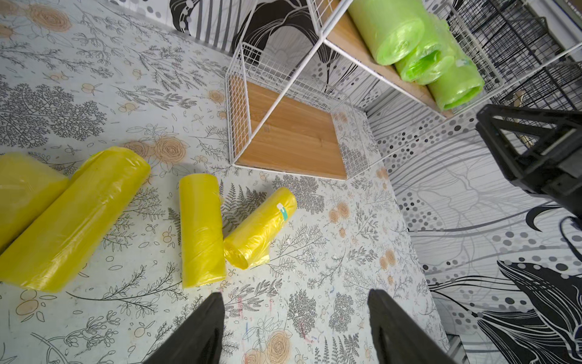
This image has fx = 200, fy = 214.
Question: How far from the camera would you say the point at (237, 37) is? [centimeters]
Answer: 46.1 cm.

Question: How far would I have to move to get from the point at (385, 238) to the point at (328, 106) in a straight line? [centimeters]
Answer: 38.5 cm.

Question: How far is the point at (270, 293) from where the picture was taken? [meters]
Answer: 0.318 m.

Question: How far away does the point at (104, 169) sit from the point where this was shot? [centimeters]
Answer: 21.7 cm.

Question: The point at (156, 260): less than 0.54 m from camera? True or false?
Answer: True.

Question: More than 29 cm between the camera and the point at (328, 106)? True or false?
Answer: True.

